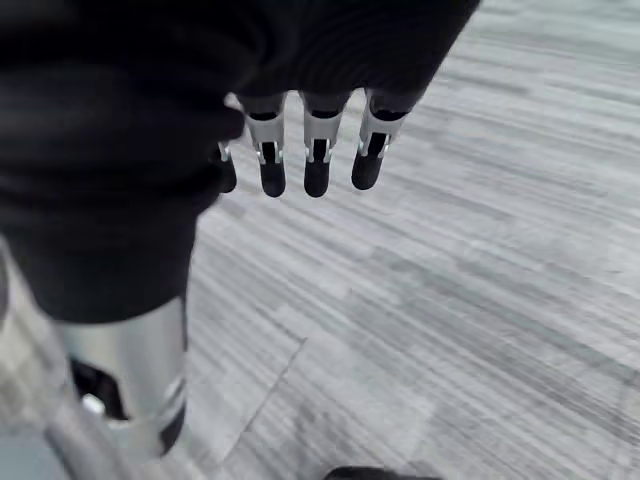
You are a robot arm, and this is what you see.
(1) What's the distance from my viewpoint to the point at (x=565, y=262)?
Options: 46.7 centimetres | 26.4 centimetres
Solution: 46.7 centimetres
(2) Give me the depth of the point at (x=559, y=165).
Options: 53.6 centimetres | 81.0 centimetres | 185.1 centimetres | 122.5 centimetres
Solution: 53.6 centimetres
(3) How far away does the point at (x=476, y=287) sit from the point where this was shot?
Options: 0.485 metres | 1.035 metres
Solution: 0.485 metres
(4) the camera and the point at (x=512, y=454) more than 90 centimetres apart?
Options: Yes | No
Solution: No
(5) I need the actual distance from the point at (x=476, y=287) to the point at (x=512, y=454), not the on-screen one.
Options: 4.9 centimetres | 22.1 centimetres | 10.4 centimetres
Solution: 22.1 centimetres
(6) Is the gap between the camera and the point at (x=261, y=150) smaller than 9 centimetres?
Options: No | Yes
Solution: No
